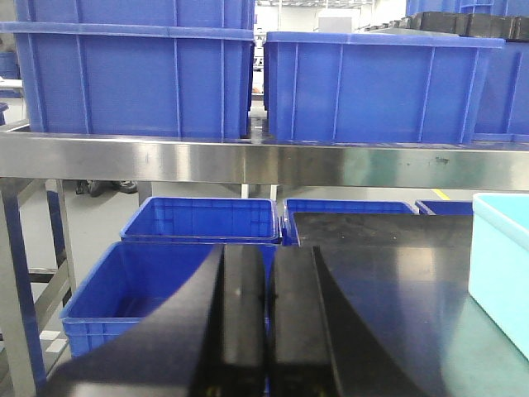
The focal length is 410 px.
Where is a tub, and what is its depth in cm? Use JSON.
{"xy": [500, 274], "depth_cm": 36.2}
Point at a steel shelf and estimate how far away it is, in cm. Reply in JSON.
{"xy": [249, 161], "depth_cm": 59.4}
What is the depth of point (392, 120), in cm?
64.6
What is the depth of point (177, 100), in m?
0.610
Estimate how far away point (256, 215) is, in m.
1.278
